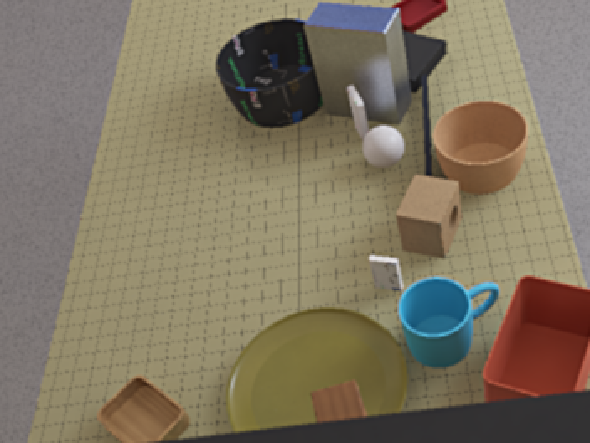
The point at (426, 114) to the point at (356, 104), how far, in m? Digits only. 0.11
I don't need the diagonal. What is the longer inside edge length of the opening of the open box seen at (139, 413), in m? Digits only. 0.08
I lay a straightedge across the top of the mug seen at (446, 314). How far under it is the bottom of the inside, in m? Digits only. 0.07
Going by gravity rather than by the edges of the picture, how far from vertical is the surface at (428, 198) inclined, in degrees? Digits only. 90
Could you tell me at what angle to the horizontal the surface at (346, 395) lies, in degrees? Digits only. 0
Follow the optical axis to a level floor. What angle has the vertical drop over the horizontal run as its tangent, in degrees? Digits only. 46
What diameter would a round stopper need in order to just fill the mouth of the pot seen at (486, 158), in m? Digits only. 0.12
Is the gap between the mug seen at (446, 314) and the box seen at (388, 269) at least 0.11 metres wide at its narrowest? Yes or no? no
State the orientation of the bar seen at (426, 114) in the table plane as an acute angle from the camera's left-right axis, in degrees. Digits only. 85
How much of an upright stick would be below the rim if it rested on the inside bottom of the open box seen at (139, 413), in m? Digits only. 0.02
